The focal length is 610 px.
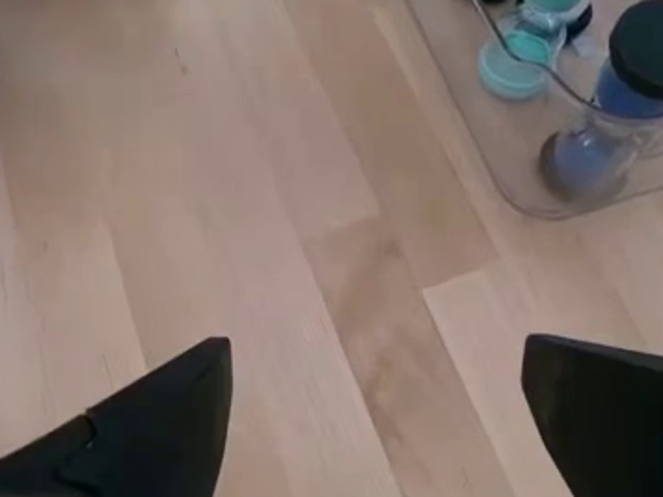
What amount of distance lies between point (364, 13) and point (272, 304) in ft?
0.651

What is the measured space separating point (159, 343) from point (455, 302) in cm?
14.9

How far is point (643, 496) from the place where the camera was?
0.074 m

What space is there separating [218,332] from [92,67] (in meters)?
0.187

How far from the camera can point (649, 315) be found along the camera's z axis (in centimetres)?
30.4

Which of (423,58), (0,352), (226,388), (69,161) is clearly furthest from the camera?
(423,58)

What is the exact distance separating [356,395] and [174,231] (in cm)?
12.9

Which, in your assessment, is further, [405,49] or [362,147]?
[405,49]

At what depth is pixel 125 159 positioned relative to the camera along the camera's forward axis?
13.43 inches

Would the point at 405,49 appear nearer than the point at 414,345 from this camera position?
No

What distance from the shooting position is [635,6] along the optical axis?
253 mm

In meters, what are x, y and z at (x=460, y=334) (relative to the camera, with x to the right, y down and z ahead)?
(0.064, 0.043, 0.300)

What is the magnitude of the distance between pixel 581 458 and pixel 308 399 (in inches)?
8.22

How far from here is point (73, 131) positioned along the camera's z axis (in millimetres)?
349

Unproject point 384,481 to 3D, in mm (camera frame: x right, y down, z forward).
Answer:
(24, 106, 272)

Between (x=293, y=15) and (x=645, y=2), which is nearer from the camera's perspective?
(x=645, y=2)

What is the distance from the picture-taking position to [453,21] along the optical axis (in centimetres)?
38.2

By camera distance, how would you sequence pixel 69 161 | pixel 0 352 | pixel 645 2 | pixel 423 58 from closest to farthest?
pixel 645 2, pixel 0 352, pixel 69 161, pixel 423 58

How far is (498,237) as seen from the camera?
32.2 cm

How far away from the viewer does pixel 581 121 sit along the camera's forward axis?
0.900ft

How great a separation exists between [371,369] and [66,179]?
19.7 cm

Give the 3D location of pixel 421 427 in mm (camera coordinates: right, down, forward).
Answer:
(42, 84, 282)

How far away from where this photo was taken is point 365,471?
0.899 feet
